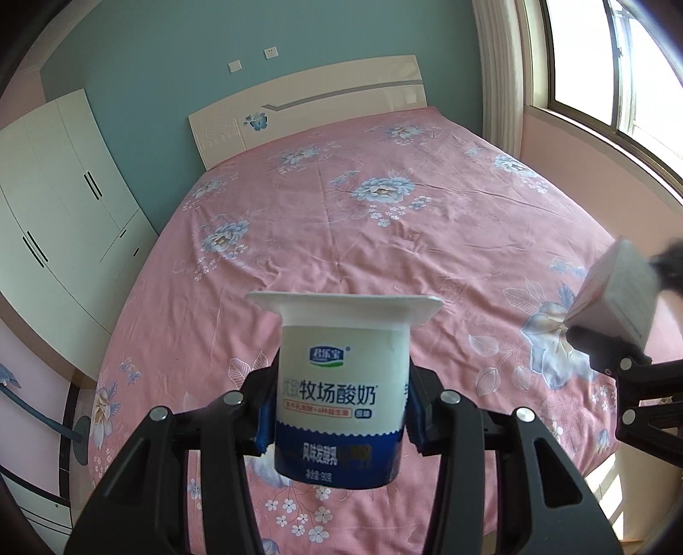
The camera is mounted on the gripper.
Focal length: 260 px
The spot at pixel (253, 173) is at a depth of 52.7 inches.
From the camera, the spot at pixel (273, 68) is more distant than the spot at pixel (328, 321) by 50.7 inches.
The spot at pixel (321, 397) is at a depth of 2.8 inches.
From the look of it, the spot at pixel (324, 442) is 2.6 inches from the camera.
Going straight from the spot at pixel (273, 68) to the spot at pixel (321, 397) covers 82.8 inches.
Depth comparison of the spot at pixel (161, 372) and the spot at pixel (406, 82): the farther is the spot at pixel (406, 82).
